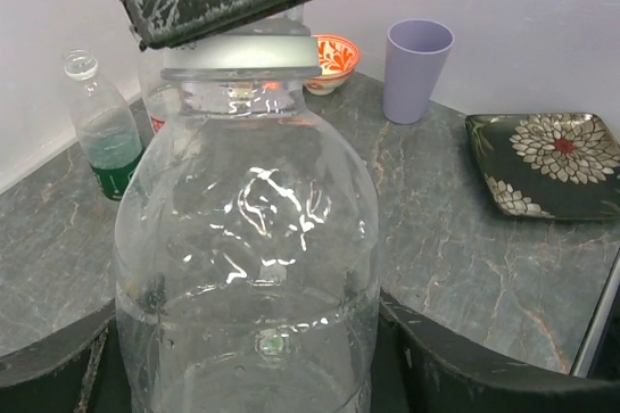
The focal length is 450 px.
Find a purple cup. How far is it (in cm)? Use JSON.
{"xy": [419, 42], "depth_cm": 62.5}
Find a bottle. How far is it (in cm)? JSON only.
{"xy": [102, 120], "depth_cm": 46.3}
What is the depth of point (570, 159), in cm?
60.2
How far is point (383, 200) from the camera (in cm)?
58.9
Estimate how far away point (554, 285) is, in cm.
50.1
